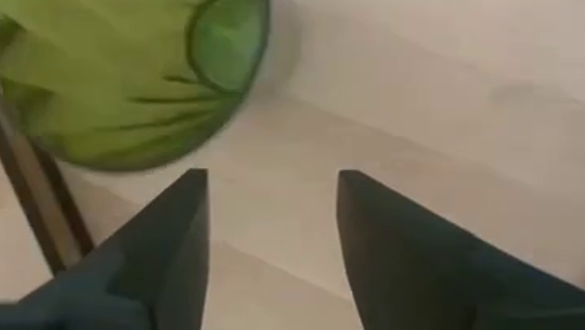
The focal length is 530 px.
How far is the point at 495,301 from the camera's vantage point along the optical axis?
0.068m

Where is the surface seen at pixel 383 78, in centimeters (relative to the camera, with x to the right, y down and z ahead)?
(4.8, -4.7, 29.2)

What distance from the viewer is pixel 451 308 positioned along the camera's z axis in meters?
0.069

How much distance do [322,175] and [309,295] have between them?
0.069m

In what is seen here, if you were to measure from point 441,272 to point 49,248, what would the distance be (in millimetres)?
270

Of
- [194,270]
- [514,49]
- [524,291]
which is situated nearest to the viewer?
[524,291]

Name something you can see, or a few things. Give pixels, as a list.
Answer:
- green tumbler [117, 4]

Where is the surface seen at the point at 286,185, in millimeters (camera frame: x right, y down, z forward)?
(-4, 11, 306)

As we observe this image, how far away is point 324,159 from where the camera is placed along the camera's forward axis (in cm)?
30.2

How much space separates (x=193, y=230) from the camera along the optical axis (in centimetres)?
8.7

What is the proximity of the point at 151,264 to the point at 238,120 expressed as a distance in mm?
239

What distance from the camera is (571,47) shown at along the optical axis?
0.923 ft

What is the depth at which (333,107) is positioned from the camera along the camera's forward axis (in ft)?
0.976

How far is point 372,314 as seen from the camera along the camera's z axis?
9.3 cm

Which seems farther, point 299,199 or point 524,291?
point 299,199

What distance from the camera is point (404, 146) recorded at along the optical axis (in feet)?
0.974

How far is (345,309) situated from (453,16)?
0.170 m
